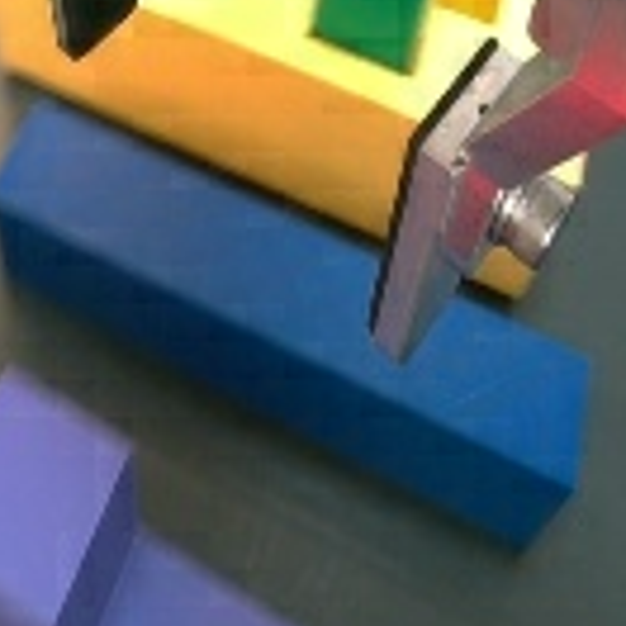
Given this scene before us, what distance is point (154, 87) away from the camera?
288mm

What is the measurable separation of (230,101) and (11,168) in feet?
0.28

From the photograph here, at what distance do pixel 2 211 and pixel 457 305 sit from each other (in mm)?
153

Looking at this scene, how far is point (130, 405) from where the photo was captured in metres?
0.26

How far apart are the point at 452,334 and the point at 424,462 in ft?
0.10

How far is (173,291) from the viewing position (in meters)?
0.23

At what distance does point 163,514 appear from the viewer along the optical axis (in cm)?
24.0

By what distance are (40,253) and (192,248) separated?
5.5 centimetres

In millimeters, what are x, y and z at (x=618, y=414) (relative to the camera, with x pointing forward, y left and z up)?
(287, -109, -28)

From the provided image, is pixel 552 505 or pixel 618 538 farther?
pixel 618 538

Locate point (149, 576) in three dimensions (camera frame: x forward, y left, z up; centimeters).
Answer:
(16.4, 3.7, -4.5)

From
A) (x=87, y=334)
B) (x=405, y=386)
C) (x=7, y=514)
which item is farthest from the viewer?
(x=87, y=334)

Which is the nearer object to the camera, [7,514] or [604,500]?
[7,514]

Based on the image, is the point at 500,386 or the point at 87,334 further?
the point at 87,334

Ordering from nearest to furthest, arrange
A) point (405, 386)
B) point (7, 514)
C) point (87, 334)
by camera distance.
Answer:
point (7, 514)
point (405, 386)
point (87, 334)

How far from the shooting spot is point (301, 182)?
295 millimetres

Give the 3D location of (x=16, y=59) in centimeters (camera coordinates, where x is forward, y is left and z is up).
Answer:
(30.4, 12.8, 8.3)

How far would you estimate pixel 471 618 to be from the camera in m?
0.24

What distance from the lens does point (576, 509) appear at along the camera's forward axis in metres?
0.27

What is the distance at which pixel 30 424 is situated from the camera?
0.14m

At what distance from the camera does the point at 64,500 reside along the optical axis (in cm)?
13.4

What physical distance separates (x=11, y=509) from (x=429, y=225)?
84 mm

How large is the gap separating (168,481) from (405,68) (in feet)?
0.45
